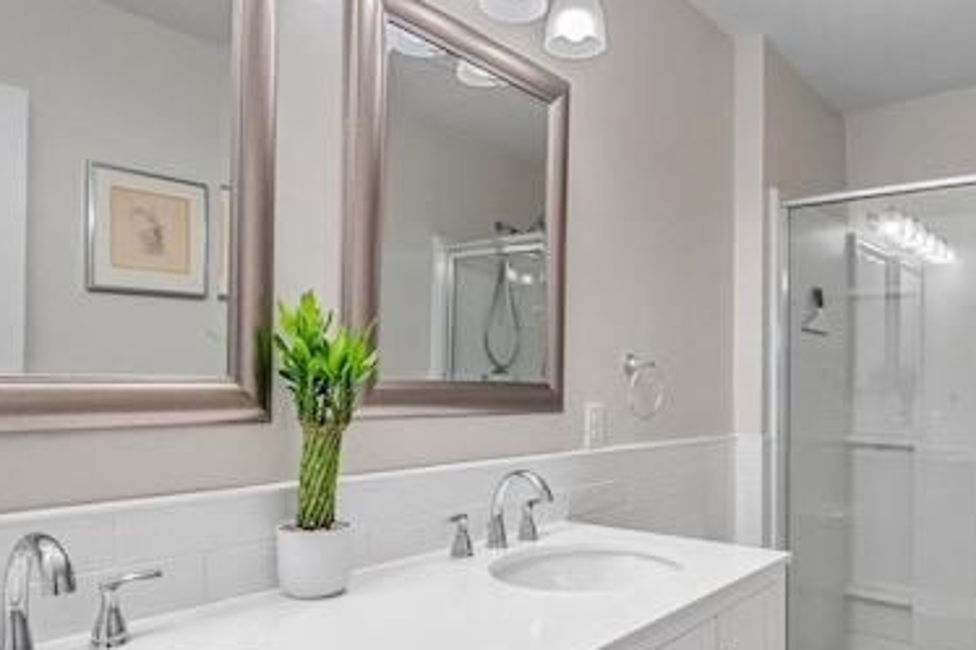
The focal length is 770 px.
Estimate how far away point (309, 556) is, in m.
1.159
